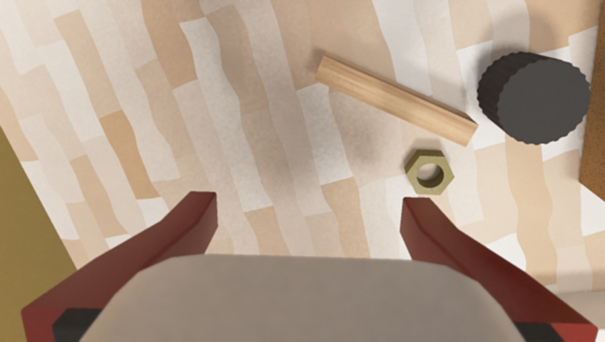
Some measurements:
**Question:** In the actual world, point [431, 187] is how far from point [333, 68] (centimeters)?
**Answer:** approx. 7.4 centimetres

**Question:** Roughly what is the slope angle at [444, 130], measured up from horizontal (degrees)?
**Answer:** approx. 0 degrees

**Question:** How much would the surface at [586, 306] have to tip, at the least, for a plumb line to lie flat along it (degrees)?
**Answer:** approx. 0 degrees

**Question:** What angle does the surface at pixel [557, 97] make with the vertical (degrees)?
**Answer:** approx. 90 degrees

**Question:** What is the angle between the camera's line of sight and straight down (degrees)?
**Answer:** approx. 22 degrees

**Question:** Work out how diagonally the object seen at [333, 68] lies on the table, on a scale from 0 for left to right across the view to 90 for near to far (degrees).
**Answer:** approx. 23 degrees

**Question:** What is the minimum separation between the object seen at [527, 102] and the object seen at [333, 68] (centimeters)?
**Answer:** approx. 0.6 centimetres

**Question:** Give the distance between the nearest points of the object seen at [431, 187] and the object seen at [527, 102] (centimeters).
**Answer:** approx. 2.5 centimetres

